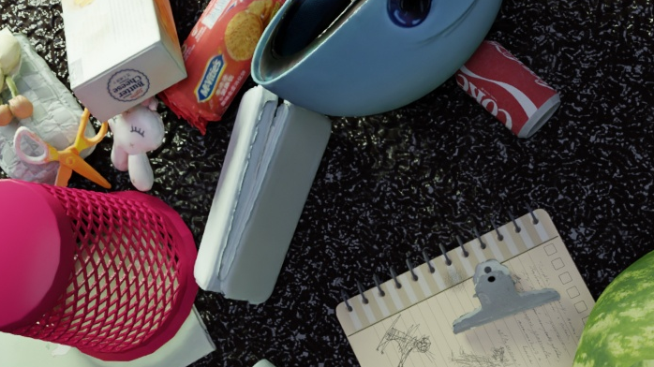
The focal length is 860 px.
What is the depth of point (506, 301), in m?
0.762
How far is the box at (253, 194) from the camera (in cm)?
85.0
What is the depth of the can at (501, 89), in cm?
81.2
